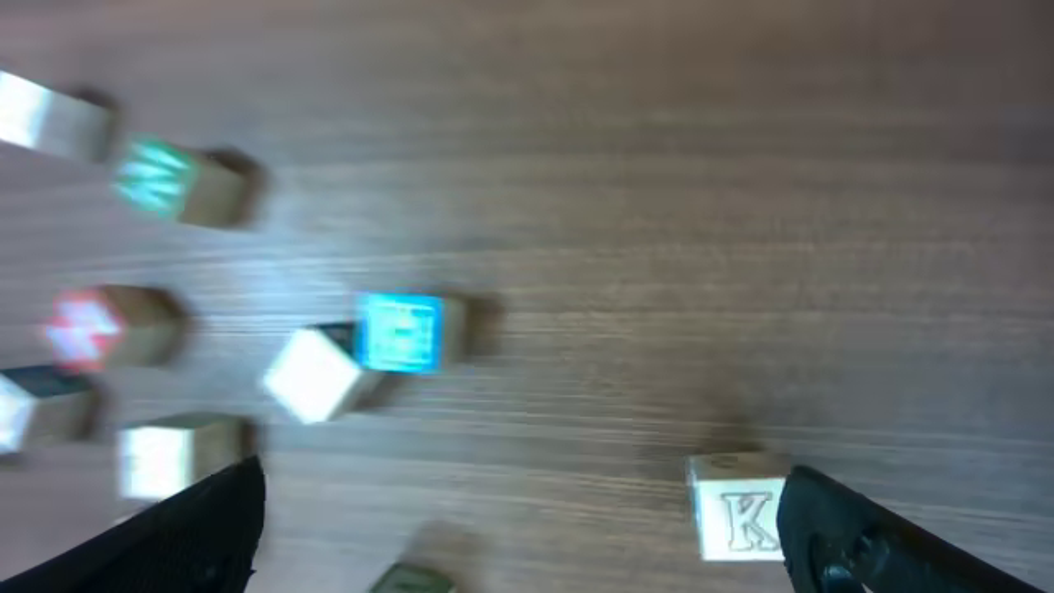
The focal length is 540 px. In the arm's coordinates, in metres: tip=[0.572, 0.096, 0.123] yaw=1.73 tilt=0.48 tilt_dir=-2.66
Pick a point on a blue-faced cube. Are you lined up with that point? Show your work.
Blue-faced cube: pixel (401, 331)
Spot straight below the gripper: (574, 385)
Offset right in the picture ≈ -0.066 m
Offset up in the picture ≈ 0.023 m
Picture right, in the arm's axes = (cos(yaw), sin(yaw)) = (cos(1.73), sin(1.73)) = (-0.159, 0.987)
Picture up, in the arm's axes = (-sin(yaw), cos(yaw)) = (-0.987, -0.159)
Move = offset right * picture right + offset up * picture up = -0.066 * (-0.159, 0.987) + 0.023 * (-0.987, -0.159) = (-0.012, -0.069) m
New position = tip + move = (0.572, 0.096) + (-0.012, -0.069) = (0.560, 0.027) m
Length of the move = sqrt((-0.012)^2 + (-0.069)^2) = 0.070 m
Lined up (within 0.02 m)? 0.070 >= 0.02, so no
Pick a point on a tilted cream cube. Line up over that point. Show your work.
Tilted cream cube: pixel (313, 374)
Spot straight below the gripper: (574, 385)
Offset right in the picture ≈ -0.105 m
Offset up in the picture ≈ 0.005 m
Picture right, in the arm's axes = (cos(yaw), sin(yaw)) = (cos(1.73), sin(1.73)) = (-0.159, 0.987)
Picture up, in the arm's axes = (-sin(yaw), cos(yaw)) = (-0.987, -0.159)
Move = offset right * picture right + offset up * picture up = -0.105 * (-0.159, 0.987) + 0.005 * (-0.987, -0.159) = (0.012, -0.104) m
New position = tip + move = (0.572, 0.096) + (0.012, -0.104) = (0.584, -0.008) m
Length of the move = sqrt(0.012^2 + (-0.104)^2) = 0.105 m
Already lined up (within 0.02 m)? 0.105 >= 0.02, so no
